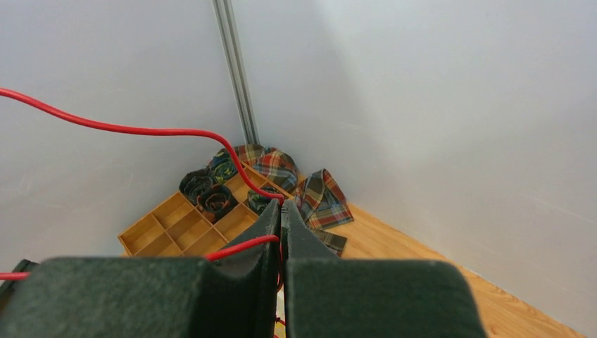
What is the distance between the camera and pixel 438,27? 417 millimeters
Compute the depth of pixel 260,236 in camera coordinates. 93 millimeters
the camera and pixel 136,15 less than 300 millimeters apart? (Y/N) N
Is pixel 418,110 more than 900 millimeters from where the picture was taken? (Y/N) N
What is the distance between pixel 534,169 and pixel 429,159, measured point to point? 154 millimeters
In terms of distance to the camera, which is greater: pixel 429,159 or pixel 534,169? pixel 429,159
